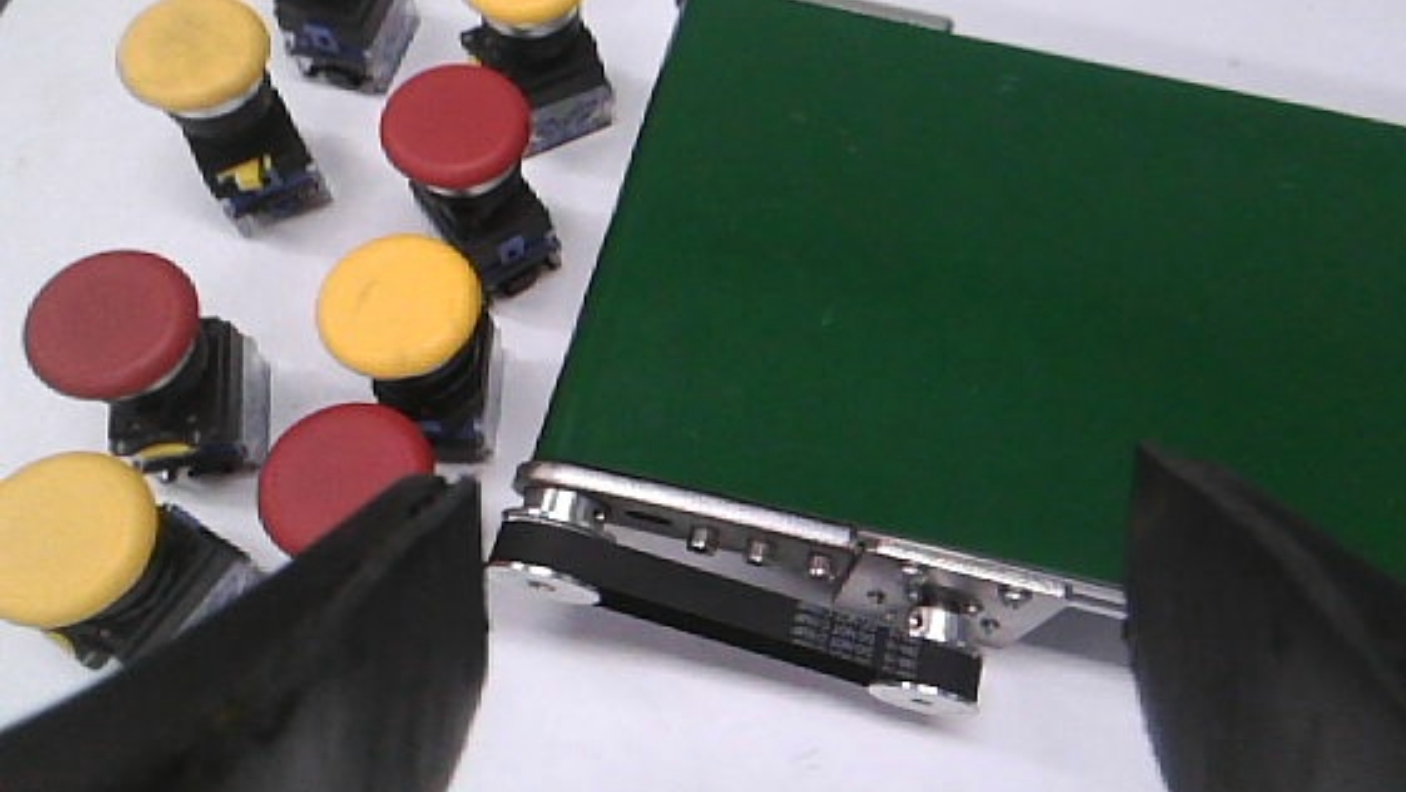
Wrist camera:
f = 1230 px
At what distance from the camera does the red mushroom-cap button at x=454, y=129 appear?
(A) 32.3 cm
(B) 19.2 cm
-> (A) 32.3 cm
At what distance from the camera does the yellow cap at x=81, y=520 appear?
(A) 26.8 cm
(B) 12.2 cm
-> (A) 26.8 cm
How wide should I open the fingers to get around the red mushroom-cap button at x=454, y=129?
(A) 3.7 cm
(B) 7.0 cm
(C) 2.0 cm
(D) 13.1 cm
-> (A) 3.7 cm
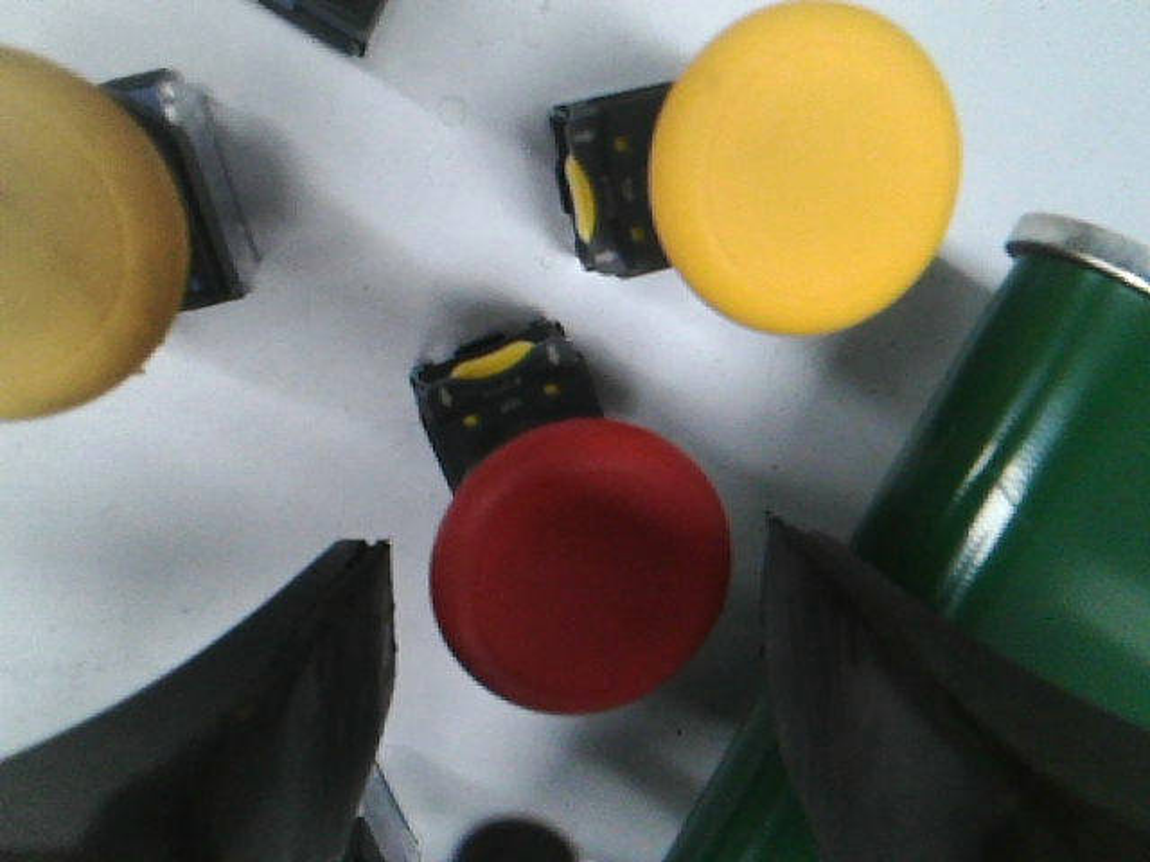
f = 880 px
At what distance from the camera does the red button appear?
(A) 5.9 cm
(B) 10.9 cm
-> (B) 10.9 cm
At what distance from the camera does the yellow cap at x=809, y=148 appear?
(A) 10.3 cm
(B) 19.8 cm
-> (A) 10.3 cm
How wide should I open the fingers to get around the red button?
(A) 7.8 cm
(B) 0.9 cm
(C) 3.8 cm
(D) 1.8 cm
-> (C) 3.8 cm
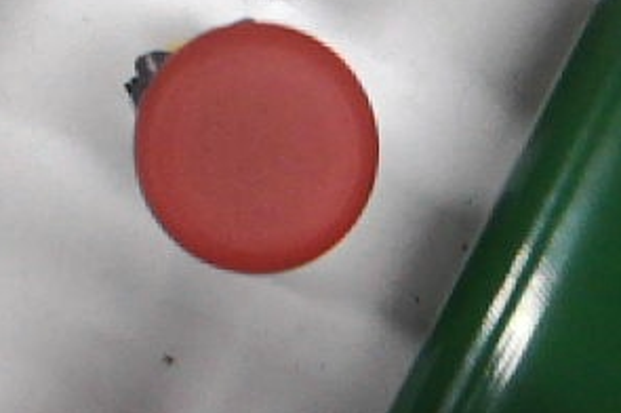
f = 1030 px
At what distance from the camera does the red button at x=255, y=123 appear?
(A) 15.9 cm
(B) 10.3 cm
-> (A) 15.9 cm
